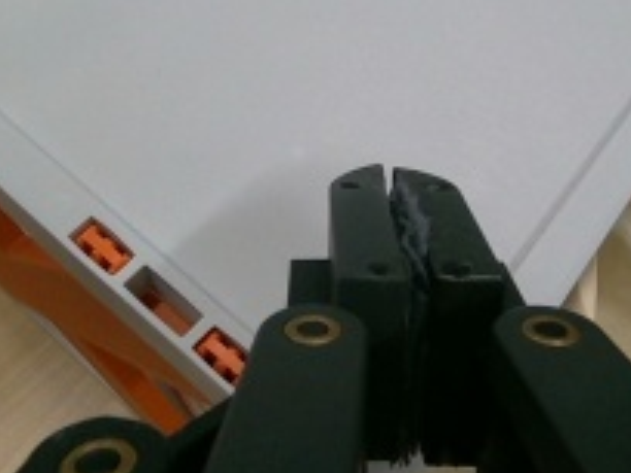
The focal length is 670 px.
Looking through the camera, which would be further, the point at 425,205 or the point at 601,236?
the point at 601,236

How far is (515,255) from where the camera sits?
0.12 metres

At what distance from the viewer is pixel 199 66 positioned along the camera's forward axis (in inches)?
4.89

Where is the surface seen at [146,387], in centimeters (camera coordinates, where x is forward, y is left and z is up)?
(20.9, 5.2, -4.7)

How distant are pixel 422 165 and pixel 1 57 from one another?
0.256ft

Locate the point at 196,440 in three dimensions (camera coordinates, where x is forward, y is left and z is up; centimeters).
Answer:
(6.8, 1.2, -2.0)

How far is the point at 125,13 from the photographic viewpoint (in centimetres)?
12.7

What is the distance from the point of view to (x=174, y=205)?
112mm

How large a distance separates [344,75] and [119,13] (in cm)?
4.5

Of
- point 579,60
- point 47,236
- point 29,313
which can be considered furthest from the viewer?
point 29,313

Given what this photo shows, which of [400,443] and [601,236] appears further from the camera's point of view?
[601,236]

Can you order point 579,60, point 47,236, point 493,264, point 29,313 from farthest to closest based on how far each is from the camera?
1. point 29,313
2. point 579,60
3. point 47,236
4. point 493,264

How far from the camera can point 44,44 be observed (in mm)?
121

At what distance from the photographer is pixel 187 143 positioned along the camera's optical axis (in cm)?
11.7

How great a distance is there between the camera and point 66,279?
5.17 inches

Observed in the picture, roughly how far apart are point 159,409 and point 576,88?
0.506ft

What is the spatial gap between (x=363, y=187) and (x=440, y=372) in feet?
0.10

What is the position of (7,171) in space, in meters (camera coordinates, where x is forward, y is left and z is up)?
(0.108, 0.050, 0.011)

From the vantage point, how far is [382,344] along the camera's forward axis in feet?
0.26

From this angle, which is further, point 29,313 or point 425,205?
point 29,313

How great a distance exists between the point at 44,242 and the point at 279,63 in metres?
0.05

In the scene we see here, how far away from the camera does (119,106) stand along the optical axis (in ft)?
0.39
